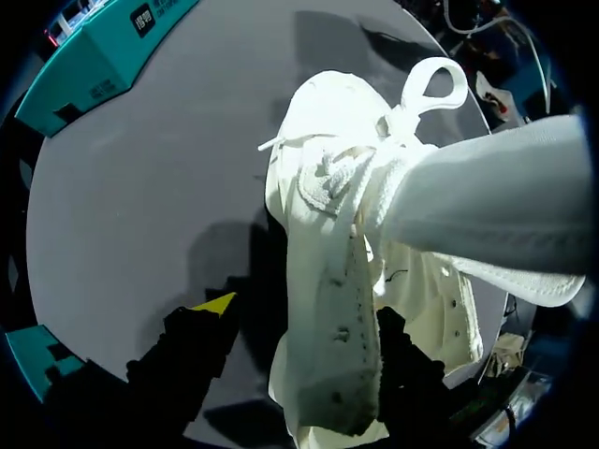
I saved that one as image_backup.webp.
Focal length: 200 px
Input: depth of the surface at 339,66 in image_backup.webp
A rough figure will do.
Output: About 18 cm.
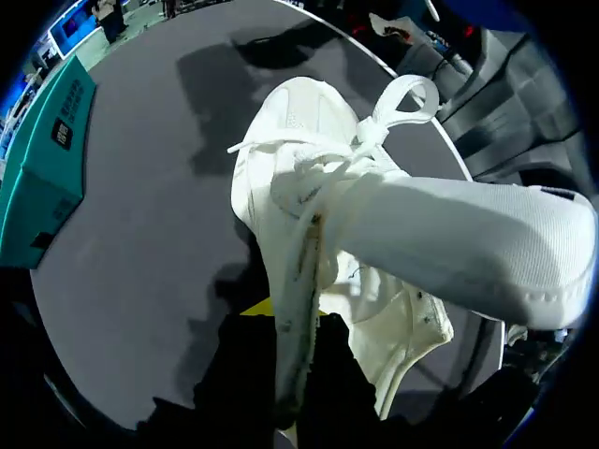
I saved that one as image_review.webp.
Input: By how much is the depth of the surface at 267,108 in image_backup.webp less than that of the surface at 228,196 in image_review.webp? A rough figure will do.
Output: 4 cm.
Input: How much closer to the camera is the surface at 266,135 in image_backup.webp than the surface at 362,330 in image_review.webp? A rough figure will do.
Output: 3 cm.
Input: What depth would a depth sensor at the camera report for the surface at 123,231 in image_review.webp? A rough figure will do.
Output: About 18 cm.
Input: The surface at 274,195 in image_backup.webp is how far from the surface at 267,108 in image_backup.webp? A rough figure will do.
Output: About 9 cm.
